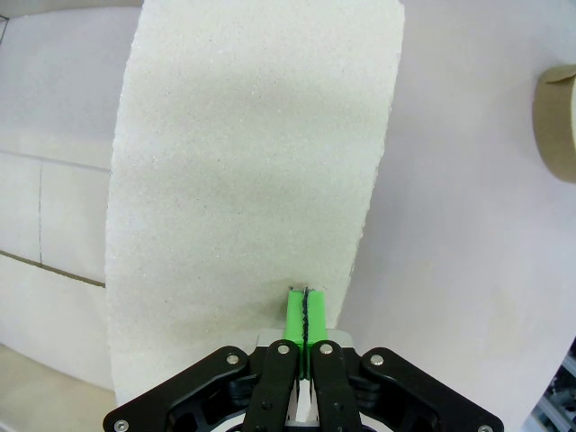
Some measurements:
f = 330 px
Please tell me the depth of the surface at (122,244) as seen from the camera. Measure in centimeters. 12.0 centimetres
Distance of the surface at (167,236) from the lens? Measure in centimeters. 12.3 centimetres
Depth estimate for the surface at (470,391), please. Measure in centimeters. 28.2 centimetres
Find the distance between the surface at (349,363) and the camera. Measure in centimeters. 9.8 centimetres
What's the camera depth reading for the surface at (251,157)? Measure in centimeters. 11.9 centimetres
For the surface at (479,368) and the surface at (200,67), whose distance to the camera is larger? the surface at (479,368)
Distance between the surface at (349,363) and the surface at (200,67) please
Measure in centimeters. 11.4 centimetres
